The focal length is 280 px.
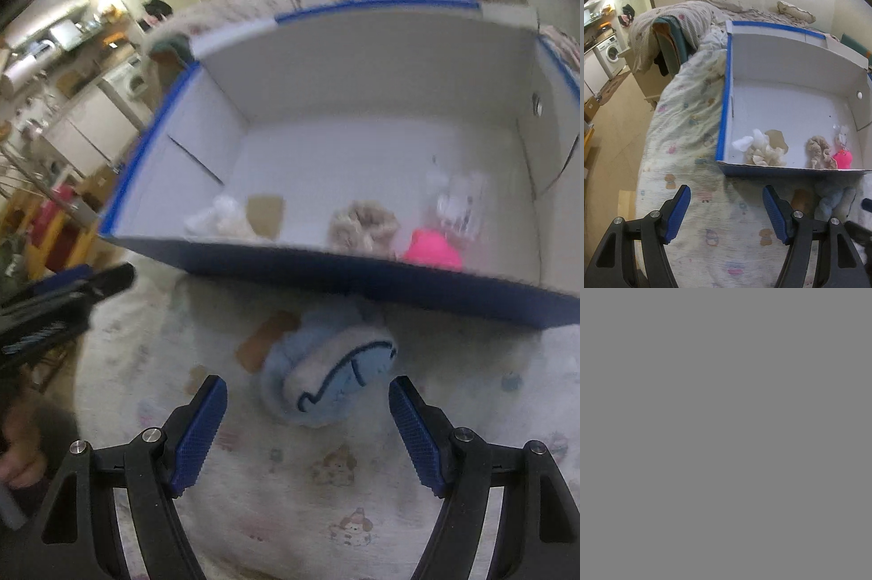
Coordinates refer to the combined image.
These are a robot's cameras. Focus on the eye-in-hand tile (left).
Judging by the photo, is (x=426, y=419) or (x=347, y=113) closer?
(x=426, y=419)

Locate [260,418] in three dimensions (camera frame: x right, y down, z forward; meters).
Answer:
(-0.023, 0.093, 0.184)

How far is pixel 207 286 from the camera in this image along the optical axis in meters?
0.255

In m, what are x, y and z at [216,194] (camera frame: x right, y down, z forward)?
(-0.085, -0.110, 0.294)

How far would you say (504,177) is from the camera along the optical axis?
17.0cm

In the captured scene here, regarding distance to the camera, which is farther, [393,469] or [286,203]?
[286,203]

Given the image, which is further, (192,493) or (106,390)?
(106,390)

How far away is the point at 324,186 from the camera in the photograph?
0.786 ft

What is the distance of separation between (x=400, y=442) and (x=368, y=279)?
0.357ft

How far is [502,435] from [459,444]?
12.5 centimetres

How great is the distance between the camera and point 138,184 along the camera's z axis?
199mm

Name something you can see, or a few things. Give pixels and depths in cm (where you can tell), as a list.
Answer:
- bed [550,386]
- blue-edged box [357,285]
- blue plush toy [330,380]: 12.5 cm

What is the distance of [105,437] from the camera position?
8.55 inches

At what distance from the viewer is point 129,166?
19.0cm

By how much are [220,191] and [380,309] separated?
0.729ft

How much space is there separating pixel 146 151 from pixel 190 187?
67 millimetres

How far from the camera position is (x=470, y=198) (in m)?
0.181

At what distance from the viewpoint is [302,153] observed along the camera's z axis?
26.3cm
